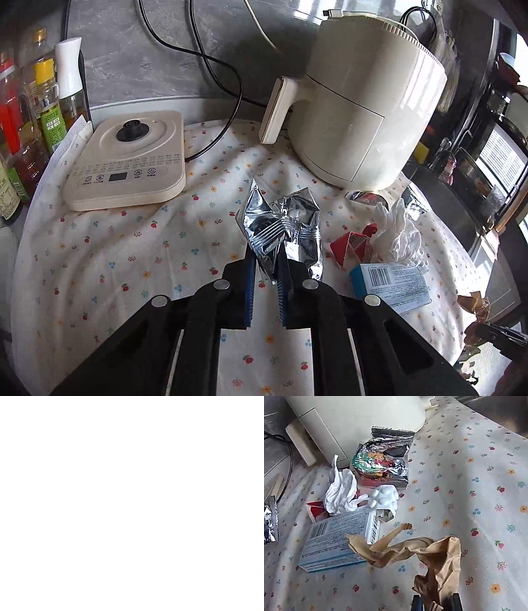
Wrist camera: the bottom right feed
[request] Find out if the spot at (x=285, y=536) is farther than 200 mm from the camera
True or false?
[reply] true
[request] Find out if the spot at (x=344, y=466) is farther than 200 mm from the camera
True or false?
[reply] true
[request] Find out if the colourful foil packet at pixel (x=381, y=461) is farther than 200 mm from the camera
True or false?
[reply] true
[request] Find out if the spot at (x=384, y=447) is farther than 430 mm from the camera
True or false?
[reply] false
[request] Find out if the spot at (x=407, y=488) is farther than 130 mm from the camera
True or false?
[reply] true
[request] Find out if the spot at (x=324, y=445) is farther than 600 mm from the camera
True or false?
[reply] false
